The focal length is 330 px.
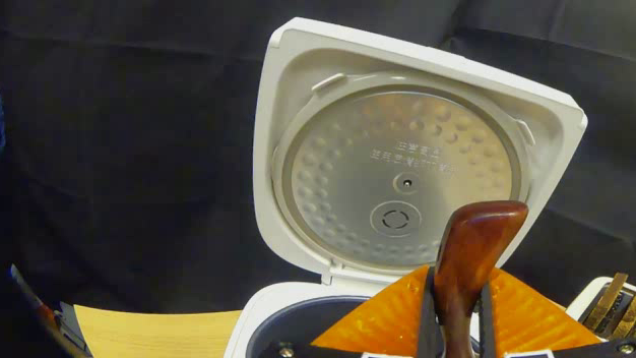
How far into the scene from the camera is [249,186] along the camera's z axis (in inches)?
36.03

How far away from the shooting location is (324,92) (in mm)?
204

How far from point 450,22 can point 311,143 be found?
0.888 meters

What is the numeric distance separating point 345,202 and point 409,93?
11.5 cm

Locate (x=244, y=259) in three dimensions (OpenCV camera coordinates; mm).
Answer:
(-246, 280, 980)

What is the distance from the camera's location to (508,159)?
0.683 ft

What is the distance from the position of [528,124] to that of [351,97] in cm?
12.5

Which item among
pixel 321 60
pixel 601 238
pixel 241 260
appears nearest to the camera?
pixel 321 60

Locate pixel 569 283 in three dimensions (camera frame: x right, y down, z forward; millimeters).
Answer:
(583, 338, 614)

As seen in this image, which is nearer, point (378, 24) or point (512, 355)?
point (512, 355)

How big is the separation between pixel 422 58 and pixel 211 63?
0.701m

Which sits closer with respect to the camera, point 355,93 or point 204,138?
point 355,93

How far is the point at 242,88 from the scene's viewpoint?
0.795m

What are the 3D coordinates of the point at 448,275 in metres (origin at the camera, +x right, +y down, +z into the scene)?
(0.043, 0.040, 0.107)

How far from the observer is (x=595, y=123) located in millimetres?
510

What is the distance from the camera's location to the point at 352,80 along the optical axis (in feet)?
0.635

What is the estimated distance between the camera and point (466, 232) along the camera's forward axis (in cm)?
9.6

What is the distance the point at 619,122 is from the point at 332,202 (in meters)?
0.648

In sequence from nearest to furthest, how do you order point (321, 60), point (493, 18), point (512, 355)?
1. point (512, 355)
2. point (321, 60)
3. point (493, 18)

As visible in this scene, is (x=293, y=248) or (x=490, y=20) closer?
(x=293, y=248)

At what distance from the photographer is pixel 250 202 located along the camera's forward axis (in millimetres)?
933

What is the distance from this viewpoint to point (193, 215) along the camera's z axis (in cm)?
86.1

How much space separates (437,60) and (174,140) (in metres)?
0.756
